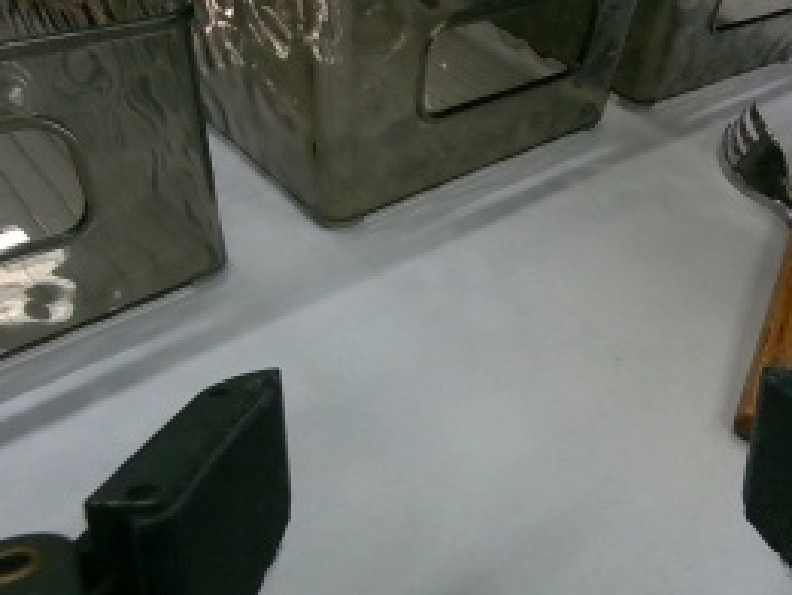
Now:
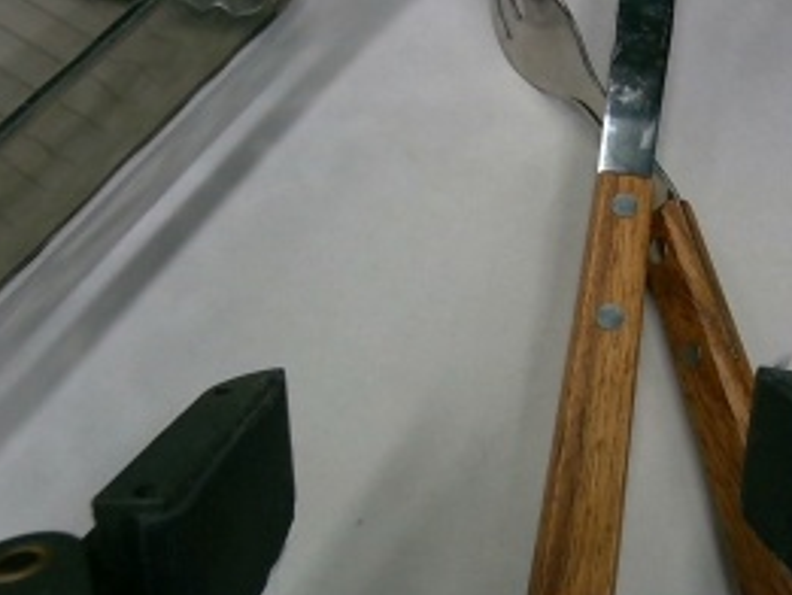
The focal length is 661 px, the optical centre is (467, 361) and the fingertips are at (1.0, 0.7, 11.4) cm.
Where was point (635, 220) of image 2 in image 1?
out of view
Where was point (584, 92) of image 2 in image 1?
[784, 193]
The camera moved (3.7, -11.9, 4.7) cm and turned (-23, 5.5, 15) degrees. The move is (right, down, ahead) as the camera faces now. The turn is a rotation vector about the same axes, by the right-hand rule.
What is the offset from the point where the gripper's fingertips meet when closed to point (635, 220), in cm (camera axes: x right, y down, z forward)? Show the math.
In image 1: out of view, so can't triangulate
Estimated depth ≈ 14.7 cm
Right of the camera = (x − centre x) × depth ÷ focal length = (635 − 467) × 14.7 ÷ 661 = 3.7 cm
Down from the camera = (y − centre y) × depth ÷ focal length = (220 − 361) × 14.7 ÷ 661 = -3.1 cm
From the fingertips = (right, down, depth) − fingertips = (3.7, -3.1, 14.7) − (1.0, 0.7, 11.4) = (2.7, -3.8, 3.3) cm
Would the fingertips close on that exact spot? no
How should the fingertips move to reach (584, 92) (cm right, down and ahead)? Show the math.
In image 1: (784, 193)
Lens distortion: small
Corrected for the turn = (784, 193) rotated by (23, -5.5, -15) degrees = (672, -216)
Disparity in y = -216 − 92 = -308 px
Pixels from centre = -216 − 361 = -577 px
Depth = (focal length × move down − pixels from centre × move ahead) ÷ disparity = (661 × (-11.9) − (-577) × 4.7) ÷ (-308) = (-7865.9 − (-2711.9)) ÷ (-308) = -5154 ÷ (-308) = 16.7 cm
Right of the camera = (x − centre x) × depth ÷ focal length = (584 − 467) × 16.7 ÷ 661 = 3.0 cm
Down from the camera = (y − centre y) × depth ÷ focal length = (92 − 361) × 16.7 ÷ 661 = -6.8 cm
From the fingertips = (right, down, depth) − fingertips = (3.0, -6.8, 16.7) − (1.0, 0.7, 11.4) = (2.0, -7.5, 5.3) cm
Would the fingertips close on that exact spot? no
